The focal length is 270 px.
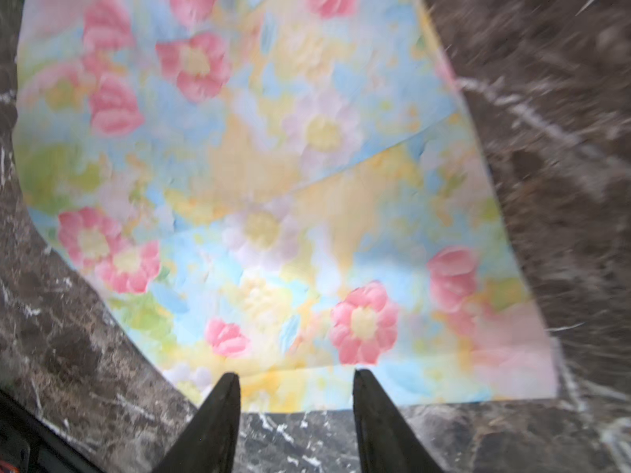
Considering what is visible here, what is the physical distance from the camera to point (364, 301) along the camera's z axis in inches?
6.93

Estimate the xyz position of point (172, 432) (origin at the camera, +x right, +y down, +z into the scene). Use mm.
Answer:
(-129, 165, 230)

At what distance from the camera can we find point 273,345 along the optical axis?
0.188 m

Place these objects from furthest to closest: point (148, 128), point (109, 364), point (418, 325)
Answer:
1. point (109, 364)
2. point (418, 325)
3. point (148, 128)

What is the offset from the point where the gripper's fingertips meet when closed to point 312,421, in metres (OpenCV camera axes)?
(0.004, 0.079, 0.103)

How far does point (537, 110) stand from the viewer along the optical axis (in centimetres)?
15.6

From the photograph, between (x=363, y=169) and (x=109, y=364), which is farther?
(x=109, y=364)

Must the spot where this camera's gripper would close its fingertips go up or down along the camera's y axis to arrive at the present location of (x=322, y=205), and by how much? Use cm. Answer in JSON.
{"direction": "up", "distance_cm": 6.9}

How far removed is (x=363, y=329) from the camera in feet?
0.576

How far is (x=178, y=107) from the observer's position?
0.530 ft

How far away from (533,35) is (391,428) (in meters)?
0.201

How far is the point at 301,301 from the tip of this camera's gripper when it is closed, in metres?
0.088

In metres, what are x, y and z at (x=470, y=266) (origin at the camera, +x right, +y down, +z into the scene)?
(0.091, 0.017, 0.165)

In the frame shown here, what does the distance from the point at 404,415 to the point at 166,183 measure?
207 millimetres

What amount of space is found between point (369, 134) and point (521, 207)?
9.6 centimetres

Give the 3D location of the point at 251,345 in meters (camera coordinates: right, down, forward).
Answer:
(-0.047, 0.074, 0.190)

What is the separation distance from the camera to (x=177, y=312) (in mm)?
177

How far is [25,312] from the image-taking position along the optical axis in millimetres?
273

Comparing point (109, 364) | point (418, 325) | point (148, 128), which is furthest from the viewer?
point (109, 364)

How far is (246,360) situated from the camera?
19.2 cm

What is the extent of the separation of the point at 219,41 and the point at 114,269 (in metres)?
0.161

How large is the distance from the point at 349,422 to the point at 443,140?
188mm

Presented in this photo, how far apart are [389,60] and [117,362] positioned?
0.330 metres

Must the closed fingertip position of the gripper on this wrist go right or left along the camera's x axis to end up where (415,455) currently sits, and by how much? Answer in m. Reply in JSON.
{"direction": "right", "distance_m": 0.030}

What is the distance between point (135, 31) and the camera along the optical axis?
0.153 m

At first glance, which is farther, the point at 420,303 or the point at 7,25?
the point at 7,25
